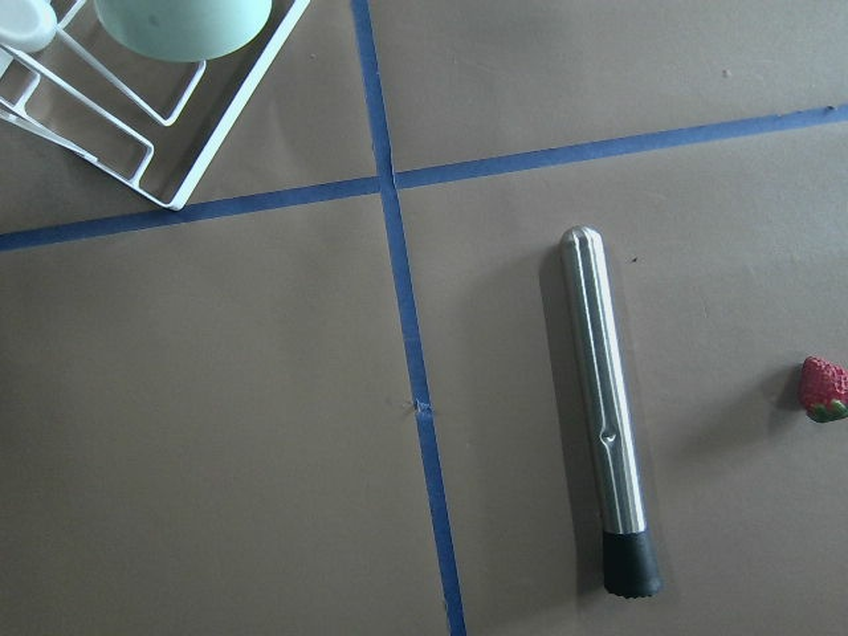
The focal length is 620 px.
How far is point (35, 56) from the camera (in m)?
0.351
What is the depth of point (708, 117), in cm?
36.0
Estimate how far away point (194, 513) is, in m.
0.359
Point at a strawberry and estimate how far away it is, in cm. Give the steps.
Pixel: (823, 391)
Endpoints: (823, 359), (823, 422)
Apparent size = 422 - 359 = 63 px
True size: about 3.6 cm
Depth = focal length * true size / apparent size = 620 * 3.6 / 63 = 35.4 cm
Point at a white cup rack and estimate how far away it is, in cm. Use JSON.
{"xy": [139, 122], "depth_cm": 35.3}
